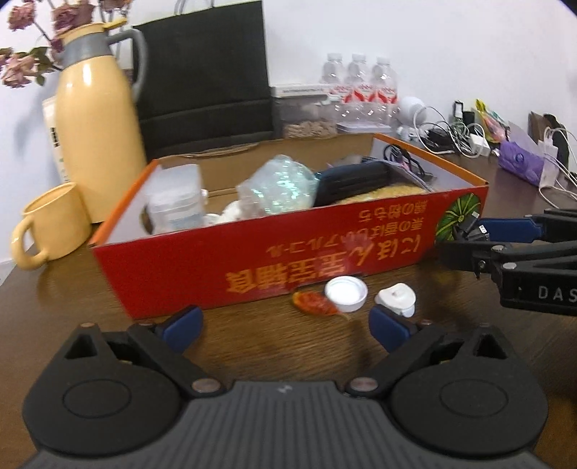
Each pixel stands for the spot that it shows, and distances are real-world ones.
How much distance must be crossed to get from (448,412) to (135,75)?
564 mm

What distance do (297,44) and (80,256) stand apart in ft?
1.892

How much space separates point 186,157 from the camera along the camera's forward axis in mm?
333

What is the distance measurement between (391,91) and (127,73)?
22.36 inches

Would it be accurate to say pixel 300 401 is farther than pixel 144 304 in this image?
No

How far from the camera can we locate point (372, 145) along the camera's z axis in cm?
38.3

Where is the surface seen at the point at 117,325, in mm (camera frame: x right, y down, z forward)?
(-134, 67, 175)

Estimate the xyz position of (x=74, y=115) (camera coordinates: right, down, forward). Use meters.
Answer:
(-0.288, -0.170, 0.251)

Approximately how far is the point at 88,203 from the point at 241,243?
12.03 inches

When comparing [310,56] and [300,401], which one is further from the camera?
[310,56]

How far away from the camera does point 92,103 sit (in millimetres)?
258

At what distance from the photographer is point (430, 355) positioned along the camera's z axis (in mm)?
76

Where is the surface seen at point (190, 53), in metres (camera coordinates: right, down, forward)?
(-0.170, -0.331, 0.372)

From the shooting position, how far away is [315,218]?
0.164m

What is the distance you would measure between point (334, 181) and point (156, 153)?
0.388 m

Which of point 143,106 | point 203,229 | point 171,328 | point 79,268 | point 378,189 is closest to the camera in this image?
point 171,328

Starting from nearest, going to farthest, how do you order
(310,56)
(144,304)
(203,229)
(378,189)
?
(203,229)
(144,304)
(378,189)
(310,56)

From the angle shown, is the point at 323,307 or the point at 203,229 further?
the point at 323,307

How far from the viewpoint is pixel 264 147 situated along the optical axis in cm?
35.2

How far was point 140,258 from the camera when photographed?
0.151 metres

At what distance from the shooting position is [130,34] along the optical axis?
25.6 centimetres

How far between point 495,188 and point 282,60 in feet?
1.655

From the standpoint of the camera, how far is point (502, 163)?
463mm
